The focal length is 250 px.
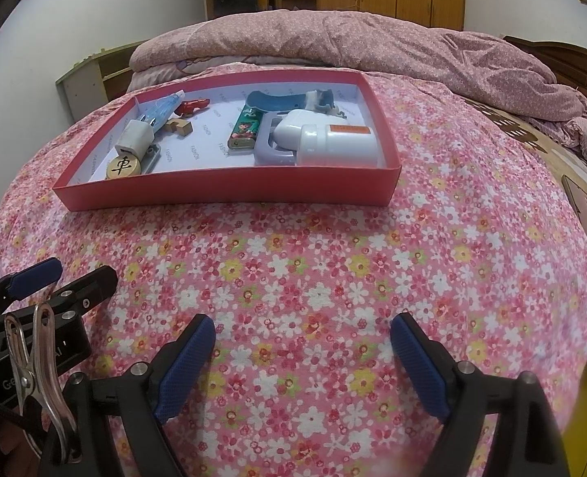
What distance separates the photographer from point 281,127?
0.573 ft

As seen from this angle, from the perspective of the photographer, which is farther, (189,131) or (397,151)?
(189,131)

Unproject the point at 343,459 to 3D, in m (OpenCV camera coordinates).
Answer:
(0.020, 0.095, 0.075)

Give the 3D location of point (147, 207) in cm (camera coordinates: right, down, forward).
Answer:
(-10.8, -2.3, 16.1)

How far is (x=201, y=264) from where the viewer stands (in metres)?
0.134

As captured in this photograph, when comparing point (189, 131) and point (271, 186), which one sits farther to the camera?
point (189, 131)

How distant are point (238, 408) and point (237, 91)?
29.1 centimetres

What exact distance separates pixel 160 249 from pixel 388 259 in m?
0.135

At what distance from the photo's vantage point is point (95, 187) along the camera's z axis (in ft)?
0.463

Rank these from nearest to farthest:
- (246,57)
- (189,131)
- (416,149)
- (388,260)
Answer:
(388,260)
(416,149)
(189,131)
(246,57)

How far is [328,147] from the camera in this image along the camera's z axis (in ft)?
0.422

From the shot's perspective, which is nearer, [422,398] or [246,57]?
[422,398]

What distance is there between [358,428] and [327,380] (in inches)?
1.09

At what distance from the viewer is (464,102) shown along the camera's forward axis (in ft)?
1.077

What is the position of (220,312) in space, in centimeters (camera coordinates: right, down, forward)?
(-3.7, 3.7, 11.8)

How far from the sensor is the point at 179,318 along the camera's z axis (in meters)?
0.117

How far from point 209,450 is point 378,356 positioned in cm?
9.2

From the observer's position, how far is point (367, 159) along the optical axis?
0.129m

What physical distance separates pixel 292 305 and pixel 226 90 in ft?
0.824

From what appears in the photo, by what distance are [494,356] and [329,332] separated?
0.309ft

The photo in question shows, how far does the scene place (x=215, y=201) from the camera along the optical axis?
6.15 inches

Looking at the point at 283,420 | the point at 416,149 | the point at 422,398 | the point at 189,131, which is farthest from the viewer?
the point at 189,131

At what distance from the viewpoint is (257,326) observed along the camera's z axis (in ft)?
0.375
